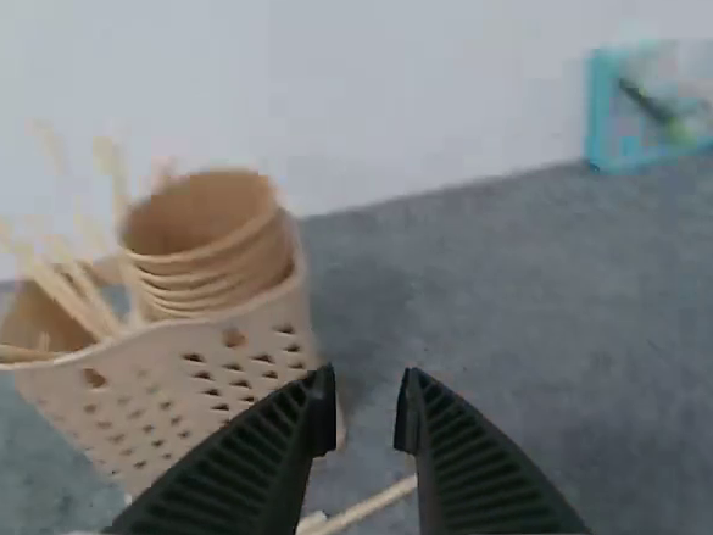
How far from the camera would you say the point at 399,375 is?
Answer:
The depth is 37.9 centimetres.
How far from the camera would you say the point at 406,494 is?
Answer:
The depth is 32.3 centimetres.
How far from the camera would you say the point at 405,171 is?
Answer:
The depth is 53.8 centimetres.
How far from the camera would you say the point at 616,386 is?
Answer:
The depth is 34.8 centimetres.
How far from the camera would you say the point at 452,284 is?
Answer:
The depth is 43.0 centimetres.
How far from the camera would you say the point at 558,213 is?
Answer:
The depth is 46.7 centimetres.
